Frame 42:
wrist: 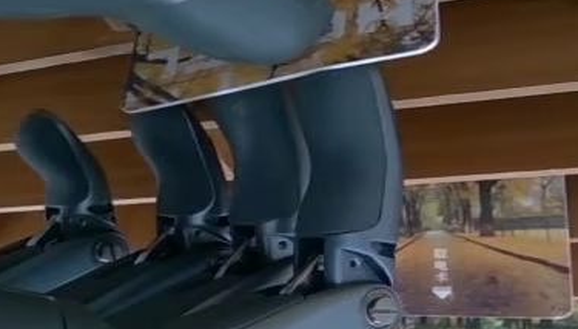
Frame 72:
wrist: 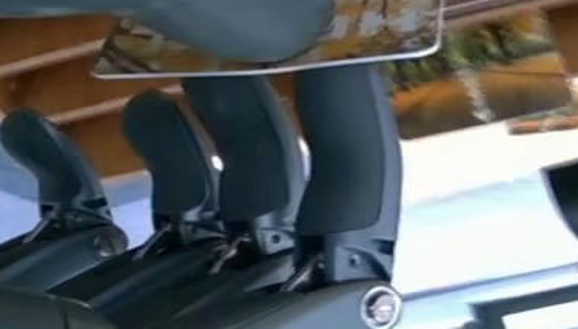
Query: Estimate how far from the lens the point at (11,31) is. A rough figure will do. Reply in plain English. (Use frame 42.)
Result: Estimated at 20 centimetres.
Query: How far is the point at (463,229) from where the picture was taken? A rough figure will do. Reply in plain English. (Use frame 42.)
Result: Estimated at 24 centimetres.
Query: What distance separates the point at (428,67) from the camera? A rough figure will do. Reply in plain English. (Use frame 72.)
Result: Depth: 31 centimetres.
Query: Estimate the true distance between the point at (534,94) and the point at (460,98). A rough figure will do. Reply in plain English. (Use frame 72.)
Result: Close to 3 centimetres.
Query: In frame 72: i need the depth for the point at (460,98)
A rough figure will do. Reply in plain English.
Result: Close to 31 centimetres.
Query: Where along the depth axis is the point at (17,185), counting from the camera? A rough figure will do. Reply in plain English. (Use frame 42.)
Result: It's about 24 centimetres away.
